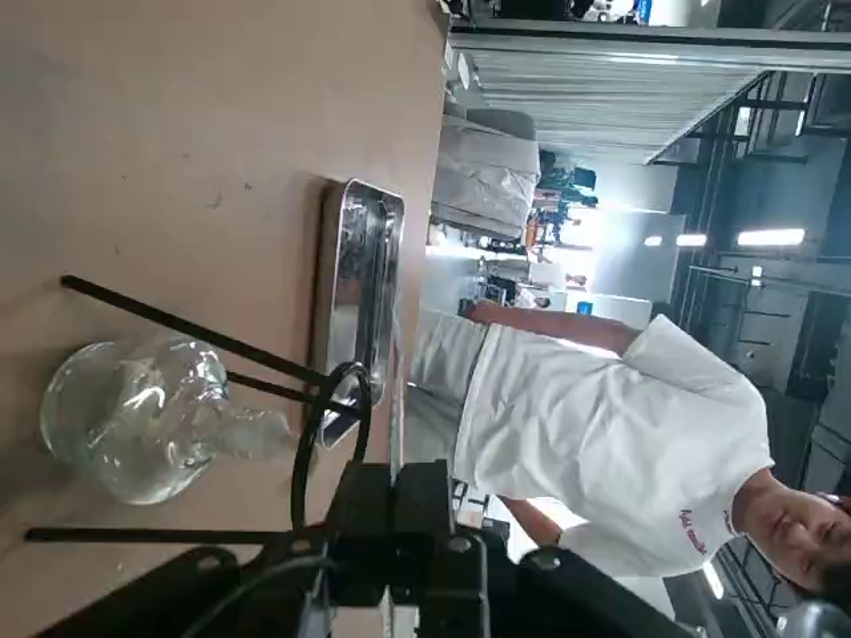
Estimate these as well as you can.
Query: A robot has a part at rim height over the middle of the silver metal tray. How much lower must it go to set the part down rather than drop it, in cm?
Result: 2.1
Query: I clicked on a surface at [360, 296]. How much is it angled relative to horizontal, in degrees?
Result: 0
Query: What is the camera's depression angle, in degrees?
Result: 11
